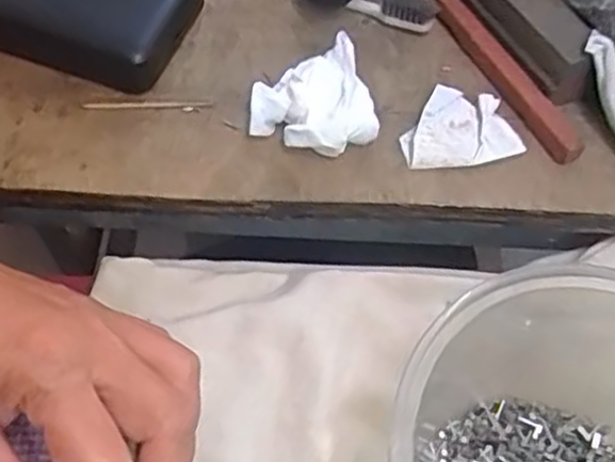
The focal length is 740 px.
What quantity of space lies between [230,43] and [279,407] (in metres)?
0.178

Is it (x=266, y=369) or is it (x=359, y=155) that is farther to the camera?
(x=359, y=155)

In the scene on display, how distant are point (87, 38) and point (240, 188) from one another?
3.99 inches

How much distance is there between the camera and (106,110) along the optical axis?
1.075 ft

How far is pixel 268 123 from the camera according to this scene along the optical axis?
12.76 inches

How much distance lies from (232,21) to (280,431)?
0.203 meters

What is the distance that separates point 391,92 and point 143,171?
0.123 m

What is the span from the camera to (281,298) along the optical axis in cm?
30.9

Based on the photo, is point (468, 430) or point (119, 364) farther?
point (468, 430)

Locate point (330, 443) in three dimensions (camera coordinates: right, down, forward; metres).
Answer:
(0.009, 0.079, 0.281)

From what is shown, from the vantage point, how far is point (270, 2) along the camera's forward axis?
14.91 inches

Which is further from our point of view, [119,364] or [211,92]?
[211,92]

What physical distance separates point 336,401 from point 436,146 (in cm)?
12.0

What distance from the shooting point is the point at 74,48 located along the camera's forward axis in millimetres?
330

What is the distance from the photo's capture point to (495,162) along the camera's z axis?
33.2 cm

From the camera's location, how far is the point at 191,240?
37.9 centimetres

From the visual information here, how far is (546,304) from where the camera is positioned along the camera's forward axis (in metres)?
0.320

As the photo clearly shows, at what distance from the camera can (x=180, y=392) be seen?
0.848ft

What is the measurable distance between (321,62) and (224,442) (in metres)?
0.166

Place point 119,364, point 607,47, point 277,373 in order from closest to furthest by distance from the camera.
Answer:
point 119,364 < point 277,373 < point 607,47

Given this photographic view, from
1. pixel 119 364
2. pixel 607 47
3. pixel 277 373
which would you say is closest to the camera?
pixel 119 364

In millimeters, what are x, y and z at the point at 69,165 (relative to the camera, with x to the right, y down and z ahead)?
(-102, -28, 312)

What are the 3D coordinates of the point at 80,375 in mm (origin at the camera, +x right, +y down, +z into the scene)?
(-71, 45, 231)
